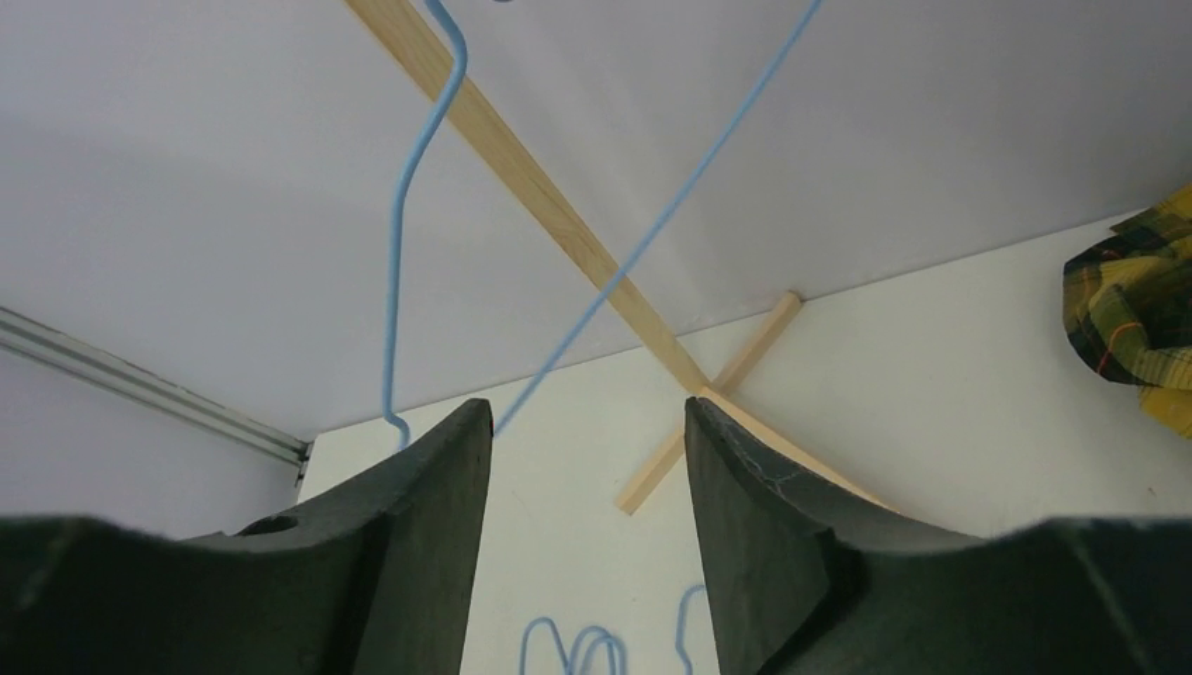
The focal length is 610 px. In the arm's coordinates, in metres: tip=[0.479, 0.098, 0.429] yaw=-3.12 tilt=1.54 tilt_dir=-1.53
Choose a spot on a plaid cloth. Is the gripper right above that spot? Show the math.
Plaid cloth: at (1128, 280)
Going straight down, the gripper lands at: (872, 660)
Offset right in the picture ≈ 0.227 m
Offset up in the picture ≈ 0.195 m
Picture right, in the arm's axes = (cos(yaw), sin(yaw)) = (cos(-3.12), sin(-3.12)) = (-1.000, -0.022)
Picture up, in the arm's axes = (-sin(yaw), cos(yaw)) = (0.022, -1.000)
Move = offset right × picture right + offset up × picture up = 0.227 × (-1.000, -0.022) + 0.195 × (0.022, -1.000) = (-0.223, -0.200) m
Goal = tip + move = (0.479, 0.098) + (-0.223, -0.200) = (0.256, -0.102) m
Length of the move = √((-0.223)² + (-0.200)²) = 0.300 m
Lined up (within 0.02 m)? 0.300 ≥ 0.02, so no
